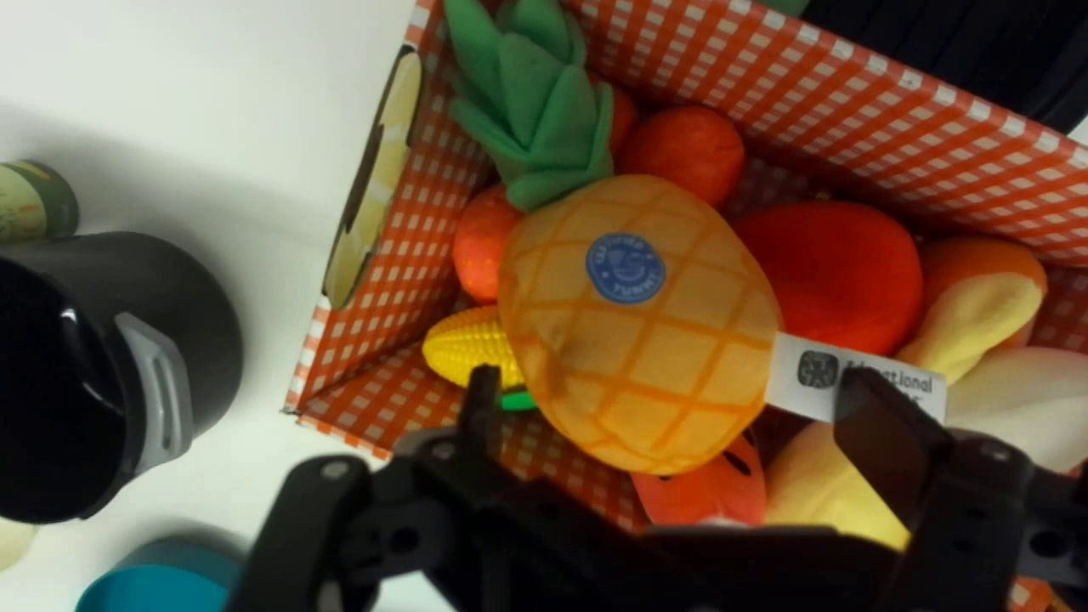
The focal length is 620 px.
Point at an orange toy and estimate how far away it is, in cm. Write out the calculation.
Position in the image: (685, 147)
Edge pixels: (633, 130), (742, 169)
Apparent size = √((742 - 633)² + (169 - 130)²) = 116 px
True size ≈ 4.4 cm
Depth = focal length · true size / apparent size = 620 · 4.4 / 116 = 23.5 cm
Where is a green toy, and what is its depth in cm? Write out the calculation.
Position in the image: (530, 109)
Edge pixels: (450, 107), (611, 98)
Apparent size = √((611 - 450)² + (107 - 98)²) = 161 px
True size ≈ 5.3 cm
Depth = focal length · true size / apparent size = 620 · 5.3 / 161 = 20.4 cm
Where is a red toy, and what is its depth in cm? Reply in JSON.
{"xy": [489, 218], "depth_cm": 24.1}
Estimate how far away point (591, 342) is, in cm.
16.5
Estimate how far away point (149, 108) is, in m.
0.292
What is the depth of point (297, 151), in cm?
29.4
